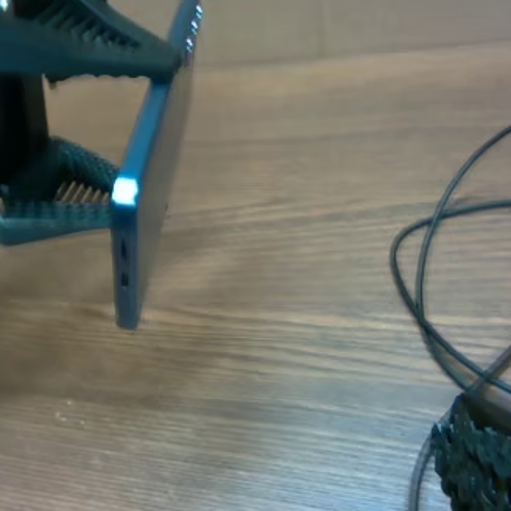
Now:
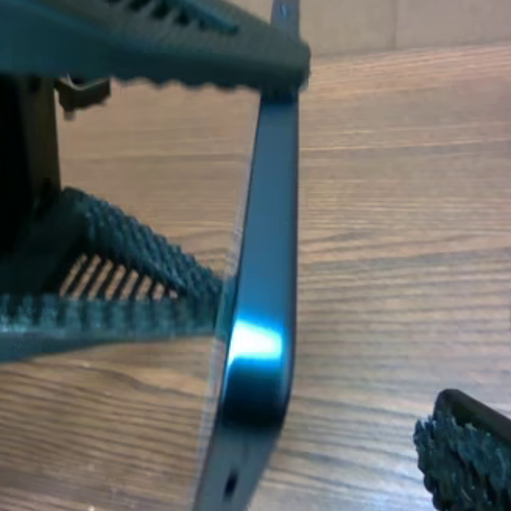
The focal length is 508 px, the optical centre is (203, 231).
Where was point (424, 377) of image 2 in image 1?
[321, 299]
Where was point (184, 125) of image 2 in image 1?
hidden
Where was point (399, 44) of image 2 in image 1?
[326, 52]
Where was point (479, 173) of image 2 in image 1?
[378, 153]
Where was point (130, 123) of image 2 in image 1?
[100, 119]
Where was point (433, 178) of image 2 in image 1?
[343, 157]
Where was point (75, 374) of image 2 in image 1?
[55, 311]
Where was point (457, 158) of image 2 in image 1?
[363, 141]
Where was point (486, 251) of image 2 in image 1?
[377, 209]
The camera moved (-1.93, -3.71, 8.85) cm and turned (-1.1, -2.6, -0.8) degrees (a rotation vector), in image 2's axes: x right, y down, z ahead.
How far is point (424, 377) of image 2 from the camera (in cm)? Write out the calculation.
Match in image 1: (321, 299)
Lens distortion: small
Corrected for the turn = (321, 299) rotated by (1.1, 2.6, 0.8) degrees = (344, 292)
Parallax in y = 292 - 377 = -85 px
Pixels from centre = 292 - 231 = 61 px
Depth = (focal length · move down - pixels from centre · move ahead) / parallax = (508 · (-3.71) - 61 · 8.85) / (-85) = (-1884.68 - 539.85) / (-85) = -2424.53 / (-85) = 28.5 cm
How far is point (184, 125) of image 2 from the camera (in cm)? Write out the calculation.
Match in image 1: hidden, so can't triangulate
Depth ≈ 49.8 cm
